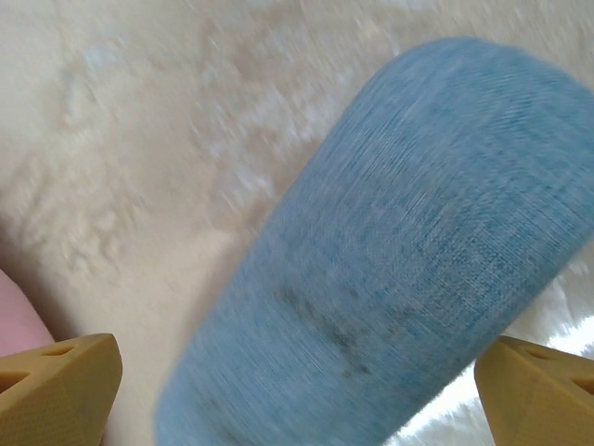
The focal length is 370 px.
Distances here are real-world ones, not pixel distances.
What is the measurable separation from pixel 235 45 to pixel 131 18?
0.045 metres

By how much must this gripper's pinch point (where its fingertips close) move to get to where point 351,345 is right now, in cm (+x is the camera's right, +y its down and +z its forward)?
(1.3, -0.4, -0.6)

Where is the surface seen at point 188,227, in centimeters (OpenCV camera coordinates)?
(-4.0, 0.2, 13.9)

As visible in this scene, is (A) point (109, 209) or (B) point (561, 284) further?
(A) point (109, 209)

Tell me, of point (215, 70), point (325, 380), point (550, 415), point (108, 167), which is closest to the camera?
point (550, 415)

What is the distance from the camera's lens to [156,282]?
14.8 centimetres

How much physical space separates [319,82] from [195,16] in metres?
0.051

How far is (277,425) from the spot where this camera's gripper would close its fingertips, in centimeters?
2.1

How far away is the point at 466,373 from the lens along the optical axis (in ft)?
0.373

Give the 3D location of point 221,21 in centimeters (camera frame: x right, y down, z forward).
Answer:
(-2.5, -6.7, 12.3)

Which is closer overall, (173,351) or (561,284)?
(561,284)

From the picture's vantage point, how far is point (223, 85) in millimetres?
126

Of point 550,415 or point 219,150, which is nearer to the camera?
point 550,415

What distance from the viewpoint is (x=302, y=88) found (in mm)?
117

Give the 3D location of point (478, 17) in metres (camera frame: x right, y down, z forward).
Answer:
(0.050, -0.055, 0.099)

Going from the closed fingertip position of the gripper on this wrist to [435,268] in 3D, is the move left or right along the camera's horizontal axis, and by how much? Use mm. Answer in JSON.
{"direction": "right", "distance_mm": 30}

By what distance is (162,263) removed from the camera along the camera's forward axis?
0.145 meters

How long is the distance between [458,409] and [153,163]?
0.137 m

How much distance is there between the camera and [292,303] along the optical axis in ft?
0.302

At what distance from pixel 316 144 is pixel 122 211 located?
86 millimetres

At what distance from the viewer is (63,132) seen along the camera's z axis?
0.501 feet

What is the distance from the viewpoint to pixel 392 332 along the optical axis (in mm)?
84

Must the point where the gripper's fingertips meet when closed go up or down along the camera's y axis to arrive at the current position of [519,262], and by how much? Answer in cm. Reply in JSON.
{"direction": "up", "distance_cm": 2.5}

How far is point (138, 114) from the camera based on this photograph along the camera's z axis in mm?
139

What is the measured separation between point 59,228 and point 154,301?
0.186 feet

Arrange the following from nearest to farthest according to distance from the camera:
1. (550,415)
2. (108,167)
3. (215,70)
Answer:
(550,415), (215,70), (108,167)

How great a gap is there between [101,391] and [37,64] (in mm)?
139
